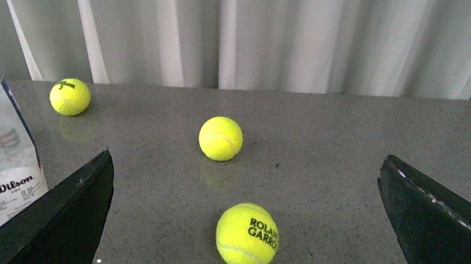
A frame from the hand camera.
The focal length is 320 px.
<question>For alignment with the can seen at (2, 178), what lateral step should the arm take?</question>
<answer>18.6 cm left</answer>
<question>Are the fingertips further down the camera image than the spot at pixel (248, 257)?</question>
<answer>no</answer>
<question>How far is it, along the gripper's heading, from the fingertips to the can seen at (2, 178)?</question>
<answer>11.5 cm</answer>
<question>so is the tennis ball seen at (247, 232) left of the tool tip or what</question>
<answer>no</answer>
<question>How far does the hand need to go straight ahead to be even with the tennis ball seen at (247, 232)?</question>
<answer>13.2 cm</answer>
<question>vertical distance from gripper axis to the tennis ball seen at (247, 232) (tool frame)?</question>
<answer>21.8 cm down</answer>
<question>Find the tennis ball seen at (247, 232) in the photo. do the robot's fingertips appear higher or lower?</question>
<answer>higher</answer>
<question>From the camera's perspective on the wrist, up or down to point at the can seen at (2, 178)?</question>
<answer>down</answer>
